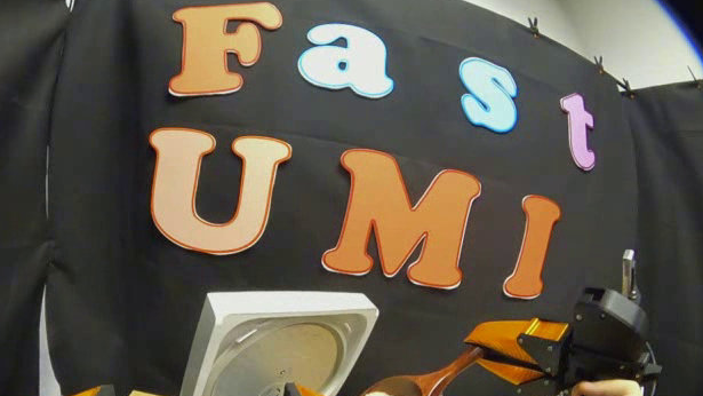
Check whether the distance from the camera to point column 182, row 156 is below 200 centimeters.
Yes.

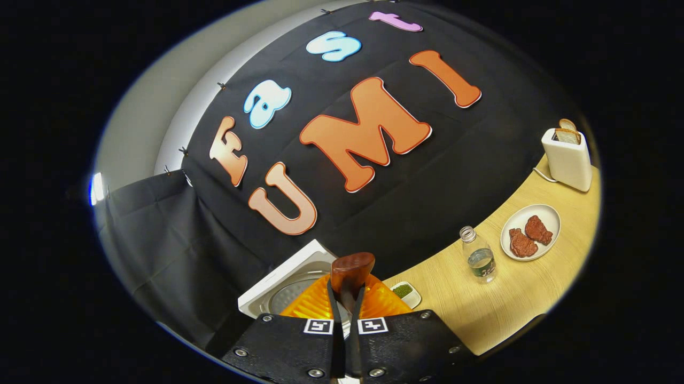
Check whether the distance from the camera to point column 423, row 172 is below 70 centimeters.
Yes.

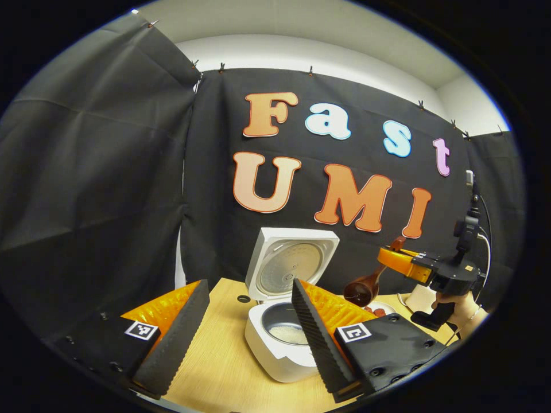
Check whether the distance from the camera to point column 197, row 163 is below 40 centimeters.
No.

